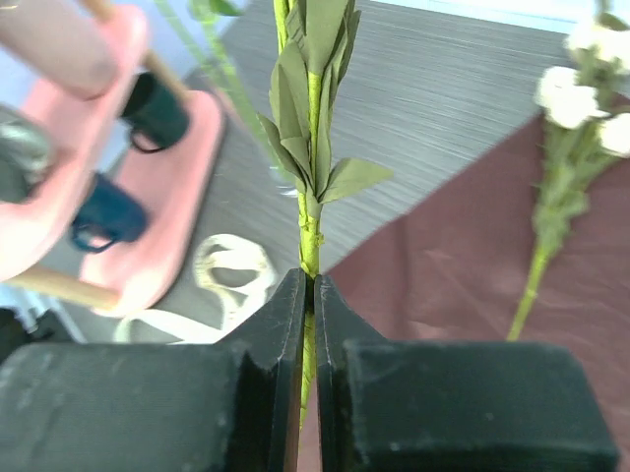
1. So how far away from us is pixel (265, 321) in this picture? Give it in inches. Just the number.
3.7
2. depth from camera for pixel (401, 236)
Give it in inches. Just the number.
17.6
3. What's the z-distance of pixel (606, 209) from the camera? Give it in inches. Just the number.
14.9
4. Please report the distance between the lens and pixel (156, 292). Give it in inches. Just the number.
20.5
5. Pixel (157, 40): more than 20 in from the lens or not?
yes
